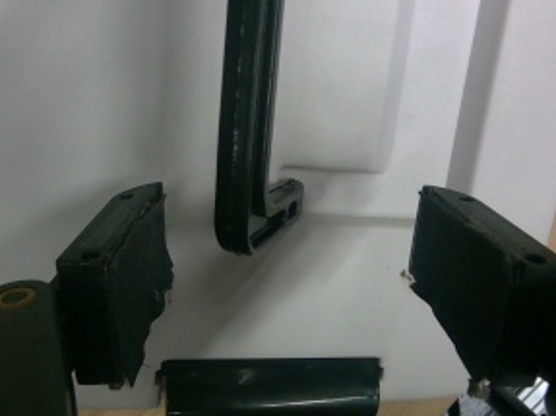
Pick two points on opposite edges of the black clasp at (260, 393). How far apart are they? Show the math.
Actual size ≈ 6.7 cm
Opposite edges: (166, 396), (379, 390)
Size in pixels = √((379 − 166)² + (396 − 390)²) = 213 px
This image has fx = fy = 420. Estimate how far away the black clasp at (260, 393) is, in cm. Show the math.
Distance = focal length × actual size / size in pixels = 420 × 6.7 / 213 = 13.2 cm
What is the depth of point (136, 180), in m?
0.11
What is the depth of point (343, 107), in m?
0.12
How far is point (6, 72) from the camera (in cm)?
10.4
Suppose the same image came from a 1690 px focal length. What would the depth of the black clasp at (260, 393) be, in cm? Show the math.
Distance = focal length × actual size / size in pixels = 1690 × 6.7 / 213 = 53.2 cm
